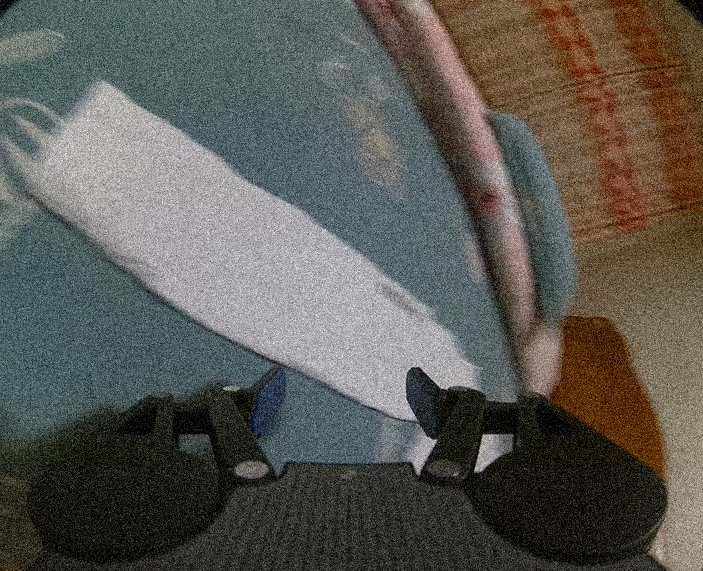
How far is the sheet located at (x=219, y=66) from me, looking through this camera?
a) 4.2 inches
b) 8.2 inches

b)

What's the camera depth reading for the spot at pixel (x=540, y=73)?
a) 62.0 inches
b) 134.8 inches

a)

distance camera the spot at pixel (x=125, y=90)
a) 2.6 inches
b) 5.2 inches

b)

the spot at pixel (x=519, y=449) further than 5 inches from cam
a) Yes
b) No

b)

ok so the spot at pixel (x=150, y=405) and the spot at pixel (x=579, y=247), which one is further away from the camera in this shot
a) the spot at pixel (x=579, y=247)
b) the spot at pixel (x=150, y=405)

a)

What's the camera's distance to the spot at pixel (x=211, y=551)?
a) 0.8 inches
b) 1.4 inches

b)

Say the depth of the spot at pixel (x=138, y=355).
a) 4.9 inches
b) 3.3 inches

a)

